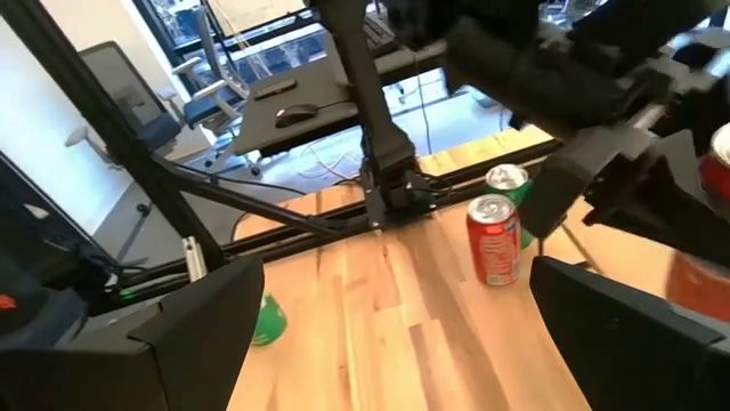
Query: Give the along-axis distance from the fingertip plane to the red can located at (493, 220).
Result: 31.9 centimetres
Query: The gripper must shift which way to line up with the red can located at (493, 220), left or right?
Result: Right
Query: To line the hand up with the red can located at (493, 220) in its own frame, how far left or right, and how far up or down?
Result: Right: 13.6 centimetres; down: 12.0 centimetres
